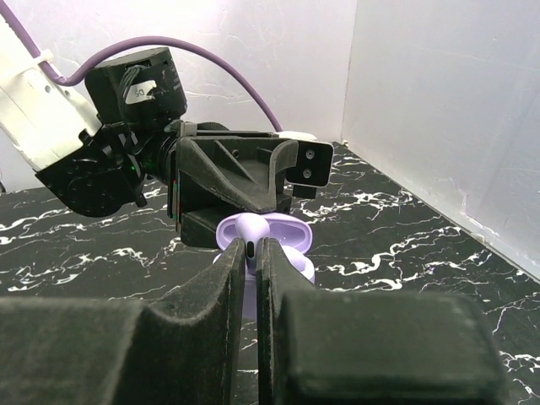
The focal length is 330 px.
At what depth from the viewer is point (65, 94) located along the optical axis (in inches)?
10.51

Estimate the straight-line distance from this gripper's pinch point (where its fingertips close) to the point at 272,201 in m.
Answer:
0.034

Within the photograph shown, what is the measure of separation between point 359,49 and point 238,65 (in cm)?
27.1

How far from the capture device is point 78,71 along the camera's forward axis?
262mm

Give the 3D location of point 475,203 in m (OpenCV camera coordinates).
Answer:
(0.331, -0.003, 0.531)

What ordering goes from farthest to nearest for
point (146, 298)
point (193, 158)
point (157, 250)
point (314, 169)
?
point (157, 250) > point (146, 298) > point (314, 169) > point (193, 158)

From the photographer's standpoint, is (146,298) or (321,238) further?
(321,238)

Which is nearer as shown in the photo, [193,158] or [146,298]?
[193,158]

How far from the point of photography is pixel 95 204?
29.5cm

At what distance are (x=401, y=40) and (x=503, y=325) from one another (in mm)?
505

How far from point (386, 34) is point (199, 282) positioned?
697mm

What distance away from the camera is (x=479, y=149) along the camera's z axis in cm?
50.9

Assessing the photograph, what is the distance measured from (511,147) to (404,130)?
20.6 centimetres

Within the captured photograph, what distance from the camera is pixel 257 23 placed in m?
0.641

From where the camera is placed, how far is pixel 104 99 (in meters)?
0.267

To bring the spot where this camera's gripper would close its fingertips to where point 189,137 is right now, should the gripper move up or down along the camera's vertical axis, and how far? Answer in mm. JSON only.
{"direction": "up", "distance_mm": 59}

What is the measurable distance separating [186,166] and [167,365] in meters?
0.175

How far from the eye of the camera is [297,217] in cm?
54.2

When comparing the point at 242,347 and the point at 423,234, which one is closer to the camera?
the point at 242,347

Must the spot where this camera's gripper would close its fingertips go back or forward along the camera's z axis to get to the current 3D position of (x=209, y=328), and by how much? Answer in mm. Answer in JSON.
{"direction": "back", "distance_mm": 94}

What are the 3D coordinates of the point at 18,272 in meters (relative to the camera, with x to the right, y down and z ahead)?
(-0.328, 0.088, 0.428)

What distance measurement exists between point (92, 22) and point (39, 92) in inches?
15.29

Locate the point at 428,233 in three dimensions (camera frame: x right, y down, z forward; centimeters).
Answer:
(24.3, 4.3, 51.0)

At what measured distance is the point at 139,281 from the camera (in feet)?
1.373

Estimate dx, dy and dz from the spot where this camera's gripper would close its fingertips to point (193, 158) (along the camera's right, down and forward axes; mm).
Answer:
(-38, -45, 51)

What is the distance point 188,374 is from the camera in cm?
5.5

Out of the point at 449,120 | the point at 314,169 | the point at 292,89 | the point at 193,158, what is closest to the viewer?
the point at 193,158
